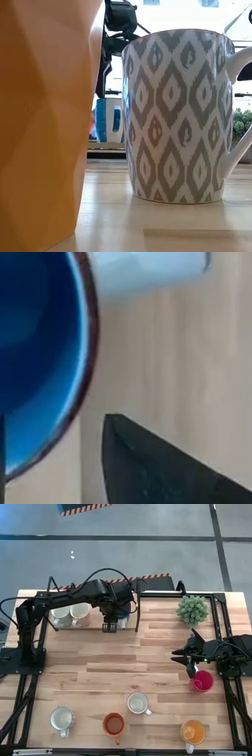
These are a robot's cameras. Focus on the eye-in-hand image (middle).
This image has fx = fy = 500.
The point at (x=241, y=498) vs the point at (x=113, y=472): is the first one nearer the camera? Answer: yes
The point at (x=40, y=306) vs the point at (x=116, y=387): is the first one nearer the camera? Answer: yes
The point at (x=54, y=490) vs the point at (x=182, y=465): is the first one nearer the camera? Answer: no
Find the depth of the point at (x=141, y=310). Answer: around 251 mm
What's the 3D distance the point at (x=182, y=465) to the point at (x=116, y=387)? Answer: around 177 mm
